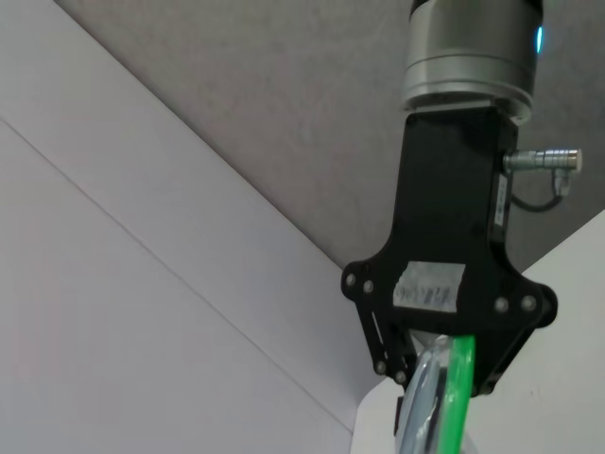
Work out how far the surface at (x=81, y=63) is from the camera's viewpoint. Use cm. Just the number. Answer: 82.0
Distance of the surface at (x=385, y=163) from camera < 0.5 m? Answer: No
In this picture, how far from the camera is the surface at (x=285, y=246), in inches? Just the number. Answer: 36.1
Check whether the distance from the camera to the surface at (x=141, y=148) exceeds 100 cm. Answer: No
